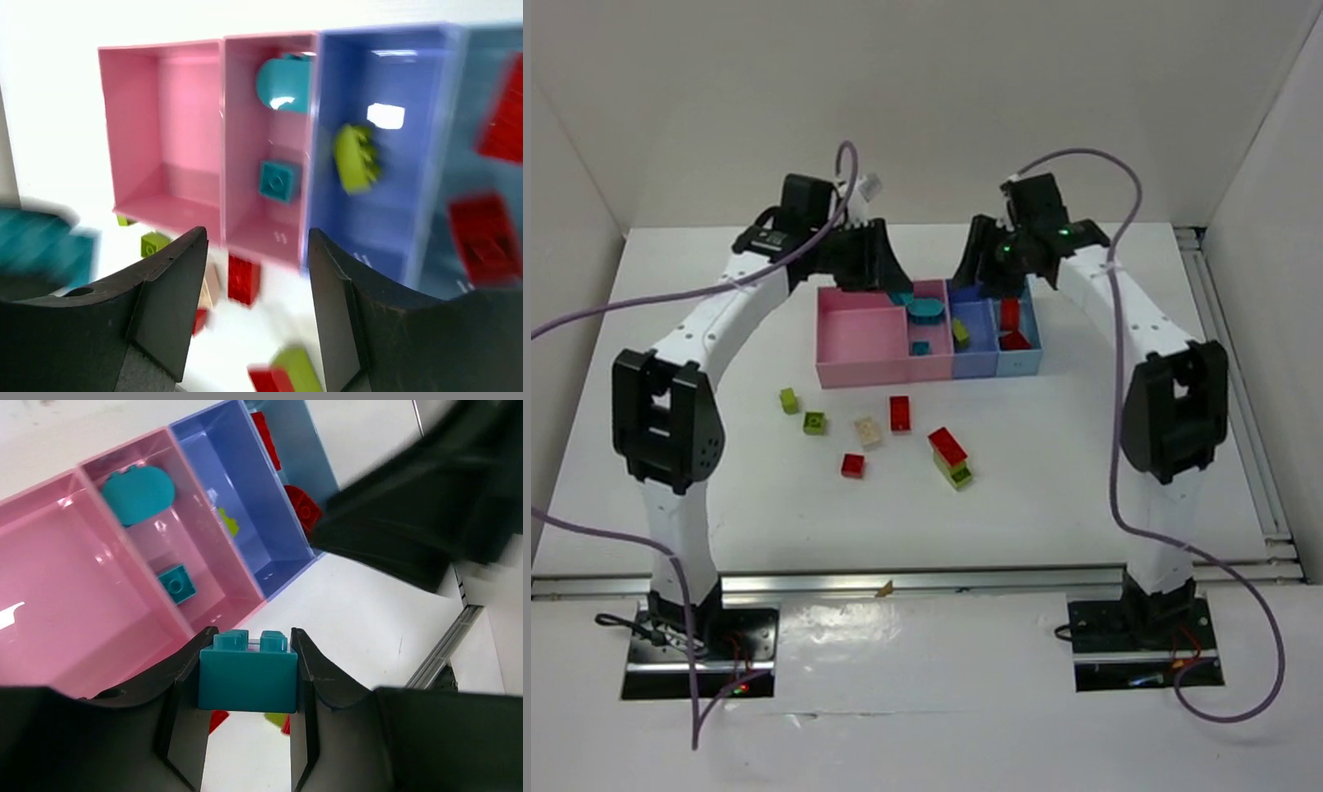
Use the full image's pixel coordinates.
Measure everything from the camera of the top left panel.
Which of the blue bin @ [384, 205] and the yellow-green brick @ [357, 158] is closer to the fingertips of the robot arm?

Should be the yellow-green brick.

